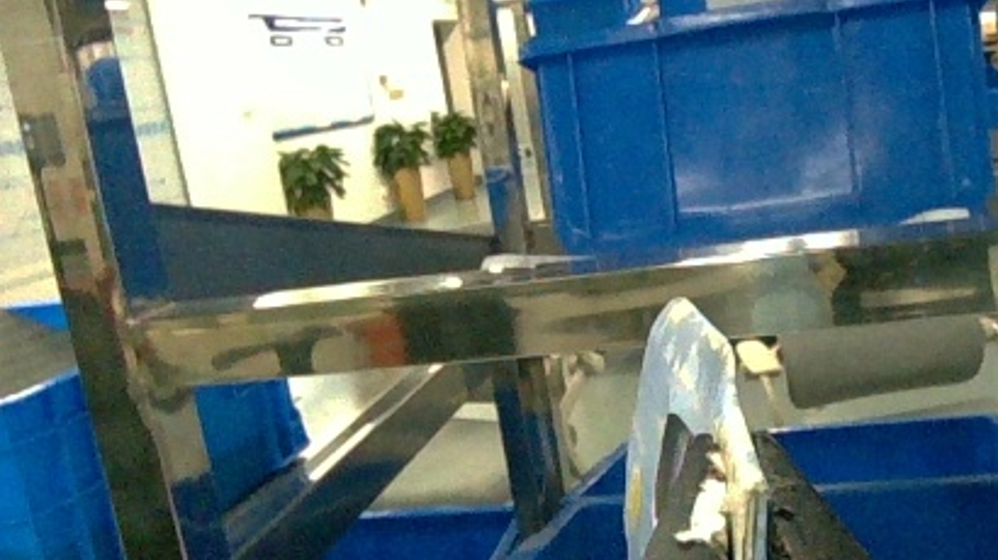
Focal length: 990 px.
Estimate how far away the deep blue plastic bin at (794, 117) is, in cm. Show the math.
Actual size ≈ 33.1 cm
Opposite edges: (548, 150), (985, 92)
Size in pixels = √((985 − 548)² + (150 − 92)²) = 441 px
Distance from the camera = focal length × actual size ÷ size in pixels = 990 × 33.1 ÷ 441 = 74.3 cm
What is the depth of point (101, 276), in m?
0.510
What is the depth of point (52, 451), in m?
0.639
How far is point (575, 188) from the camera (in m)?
0.771
